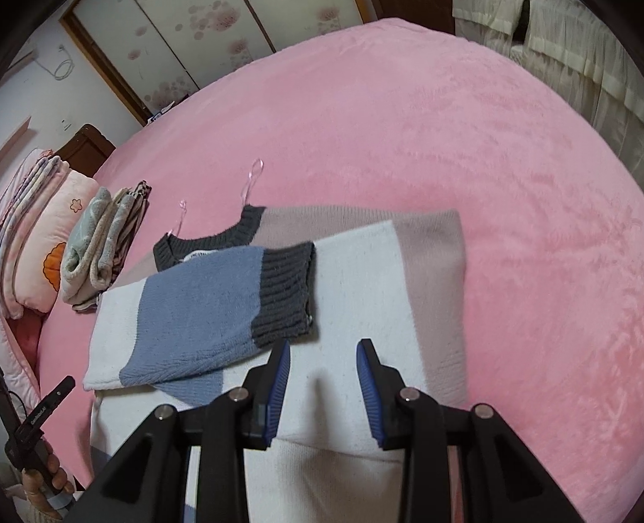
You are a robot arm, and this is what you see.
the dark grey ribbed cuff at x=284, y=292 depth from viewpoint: 7 inches
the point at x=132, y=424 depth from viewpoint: 7 inches
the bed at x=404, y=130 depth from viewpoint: 10 inches
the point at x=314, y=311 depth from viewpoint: 7 inches
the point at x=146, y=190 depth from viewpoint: 18 inches
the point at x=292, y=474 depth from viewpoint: 5 inches
